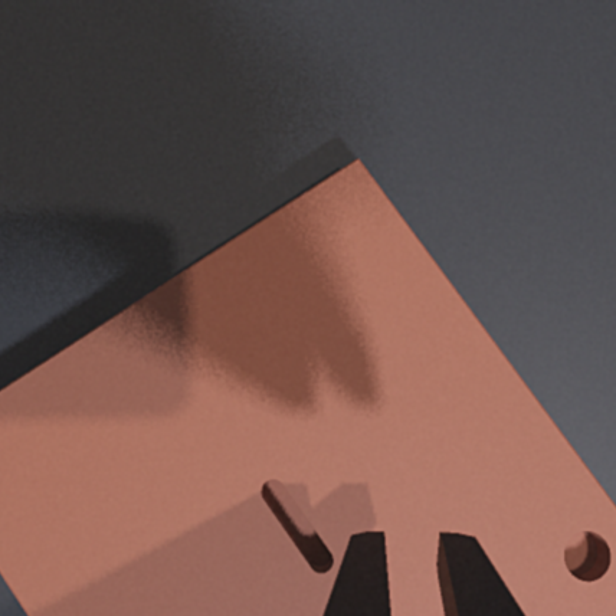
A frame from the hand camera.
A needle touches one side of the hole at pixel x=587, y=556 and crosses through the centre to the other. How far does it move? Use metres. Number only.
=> 0.010
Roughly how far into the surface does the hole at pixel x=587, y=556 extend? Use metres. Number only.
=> 0.005
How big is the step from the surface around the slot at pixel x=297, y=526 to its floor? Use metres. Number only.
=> 0.006
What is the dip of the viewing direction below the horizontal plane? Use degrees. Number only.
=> 78
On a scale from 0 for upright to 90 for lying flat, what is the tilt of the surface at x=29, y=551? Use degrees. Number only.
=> 90
